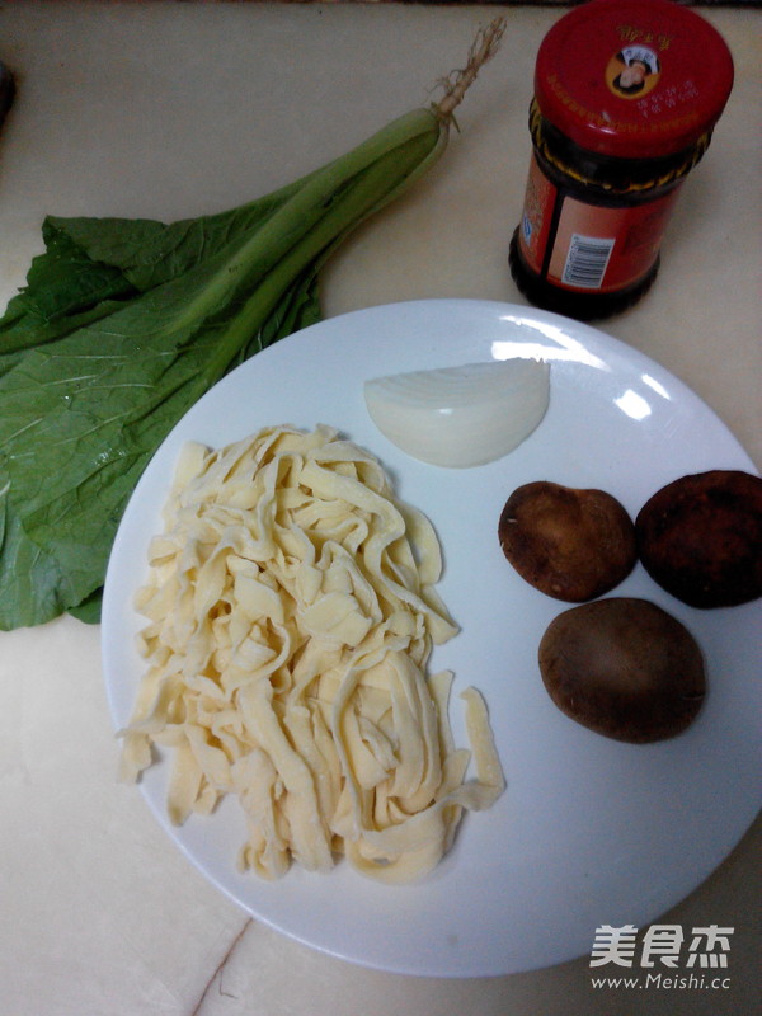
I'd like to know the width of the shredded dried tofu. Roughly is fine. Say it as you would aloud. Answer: Fourteen centimetres.
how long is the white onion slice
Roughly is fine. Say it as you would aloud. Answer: Eight centimetres.
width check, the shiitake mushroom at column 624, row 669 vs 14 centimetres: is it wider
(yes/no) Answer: No.
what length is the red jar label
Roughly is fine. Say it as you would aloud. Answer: Six centimetres.
